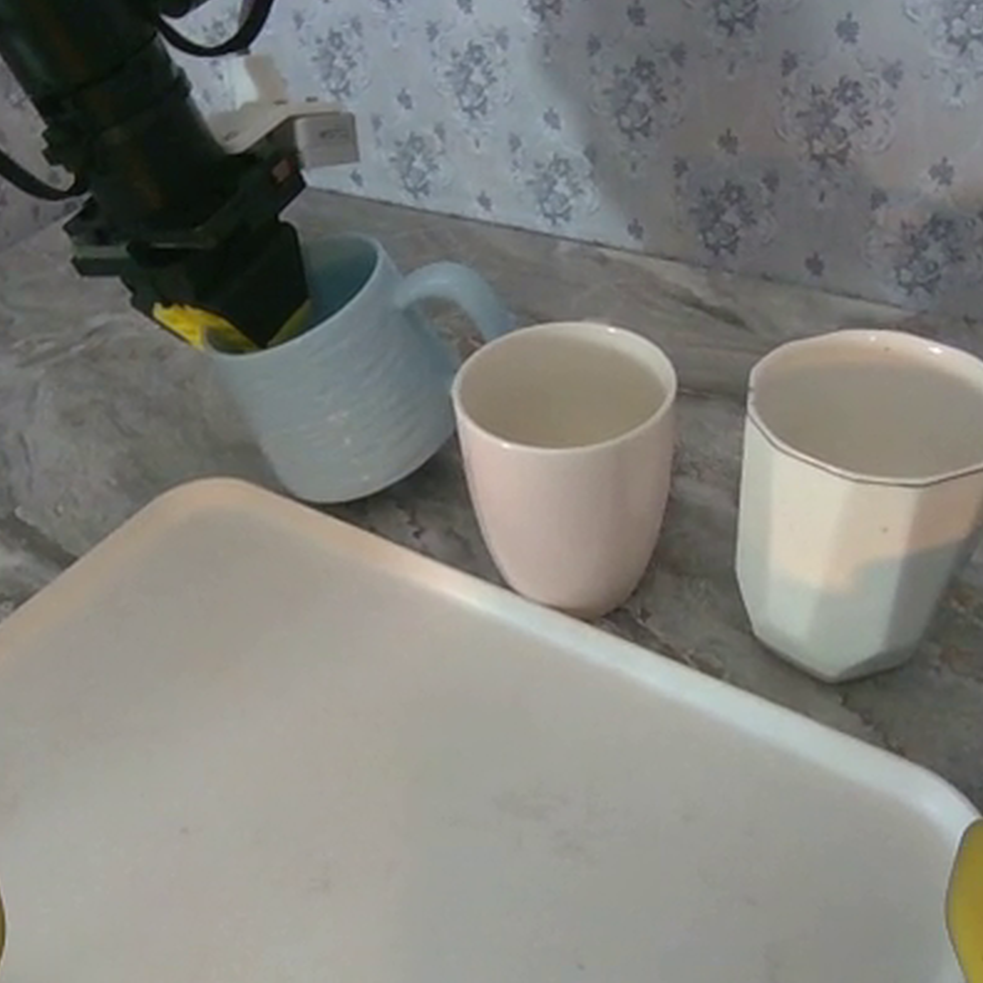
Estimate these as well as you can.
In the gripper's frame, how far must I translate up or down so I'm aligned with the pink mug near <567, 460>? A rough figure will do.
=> 5 cm down
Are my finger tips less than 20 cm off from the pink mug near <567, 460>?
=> no
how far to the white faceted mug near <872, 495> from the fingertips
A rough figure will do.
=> ~23 cm
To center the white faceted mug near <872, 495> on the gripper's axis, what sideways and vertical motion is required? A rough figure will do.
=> 12 cm right, 5 cm down
